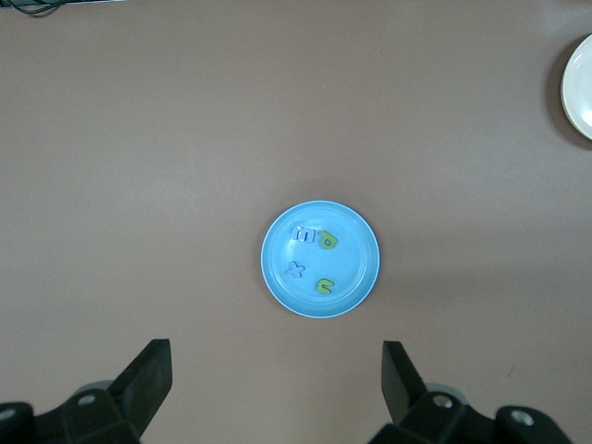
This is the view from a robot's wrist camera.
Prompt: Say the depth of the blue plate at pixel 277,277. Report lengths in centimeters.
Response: Close to 62.2 cm.

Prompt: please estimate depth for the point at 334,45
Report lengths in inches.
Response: 24.1 in or so.

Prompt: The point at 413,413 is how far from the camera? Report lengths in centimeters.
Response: The point at 413,413 sits about 10.1 cm away.

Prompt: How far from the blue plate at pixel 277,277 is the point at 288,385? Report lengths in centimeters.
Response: Straight line: 19.8 cm.

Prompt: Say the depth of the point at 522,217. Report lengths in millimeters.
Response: Somewhere near 620 mm.

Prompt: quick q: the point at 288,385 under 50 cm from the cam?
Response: No

